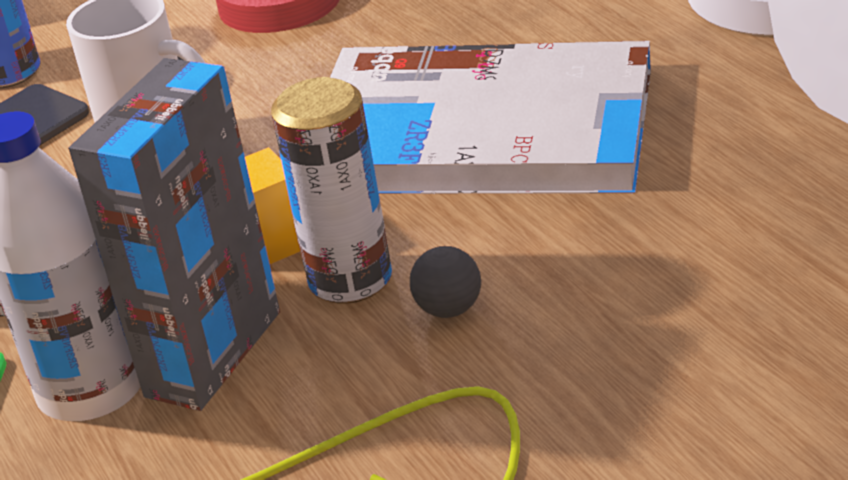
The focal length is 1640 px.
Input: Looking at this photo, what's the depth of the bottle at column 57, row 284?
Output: 892 mm
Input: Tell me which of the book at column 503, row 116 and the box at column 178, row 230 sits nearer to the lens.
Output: the box
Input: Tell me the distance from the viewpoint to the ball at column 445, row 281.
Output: 953 mm
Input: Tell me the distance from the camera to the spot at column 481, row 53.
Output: 1181 mm
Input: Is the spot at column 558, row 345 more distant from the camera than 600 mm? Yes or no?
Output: yes
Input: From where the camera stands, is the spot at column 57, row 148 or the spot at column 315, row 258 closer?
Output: the spot at column 315, row 258
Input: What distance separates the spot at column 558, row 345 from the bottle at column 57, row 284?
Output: 284 mm
